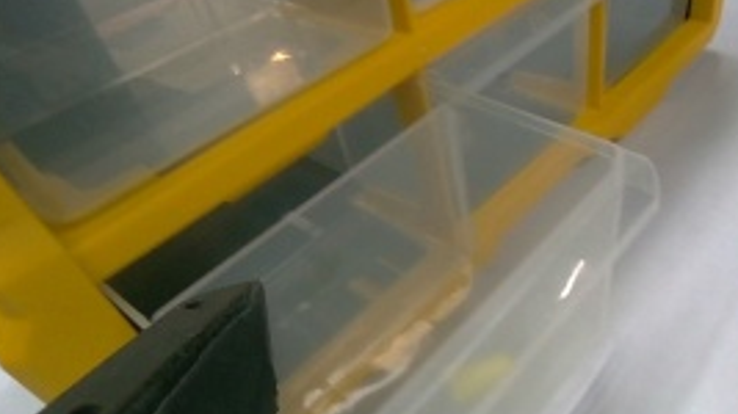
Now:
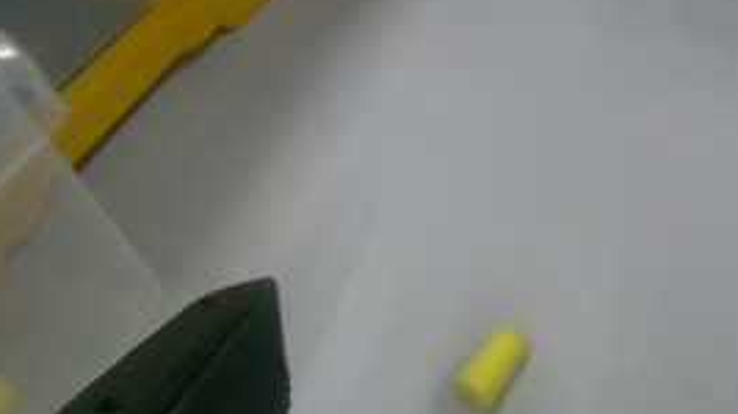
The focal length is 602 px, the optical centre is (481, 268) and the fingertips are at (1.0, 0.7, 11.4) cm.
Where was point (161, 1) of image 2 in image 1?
[582, 117]
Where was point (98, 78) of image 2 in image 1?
[541, 168]
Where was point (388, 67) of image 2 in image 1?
out of view
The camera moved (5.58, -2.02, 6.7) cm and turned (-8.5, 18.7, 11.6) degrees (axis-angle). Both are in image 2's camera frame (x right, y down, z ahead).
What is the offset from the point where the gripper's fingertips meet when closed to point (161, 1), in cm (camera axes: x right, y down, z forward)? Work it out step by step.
Match in image 1: (582, 117)
Lens distortion: small
Corrected for the turn = (582, 117) rotated by (8.5, -18.7, -11.6) degrees = (341, 18)
Parallax in x = 341 - 161 = 180 px
Pixels from centre = 341 - 481 = -140 px
Depth = (focal length * move right - pixels from centre * move ahead) / parallax = (602 * 5.58 - (-140) * 6.7) / 180 = (3359.16 - (-938)) / 180 = 4297.16 / 180 = 23.9 cm
Right of the camera = (x - centre x) * depth / focal length = (161 - 481) * 23.9 / 602 = -12.7 cm
Down from the camera = (y - centre y) * depth / focal length = (1 - 268) * 23.9 / 602 = -10.6 cm
Offset = (right, down, depth) - fingertips = (-12.7, -10.6, 23.9) - (1.0, 0.7, 11.4) = (-13.7, -11.3, 12.5) cm
Between the fingers? no
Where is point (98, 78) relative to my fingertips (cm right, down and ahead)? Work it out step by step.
Match in image 1: (541, 168)
Lens distortion: small
Corrected for the turn = (541, 168) rotated by (8.5, -18.7, -11.6) degrees = (309, 79)
Parallax in x = 309 - 98 = 211 px
Pixels from centre = 309 - 481 = -172 px
Depth = (focal length * move right - pixels from centre * move ahead) / parallax = (602 * 5.58 - (-172) * 6.7) / 211 = (3359.16 - (-1152.4)) / 211 = 4511.56 / 211 = 21.4 cm
Right of the camera ≈ -13.8 cm
Down from the camera ≈ -6.8 cm
Offset = (right, down, depth) - fingertips = (-13.8, -6.8, 21.4) - (1.0, 0.7, 11.4) = (-14.8, -7.5, 10.0) cm
Between the fingers? no
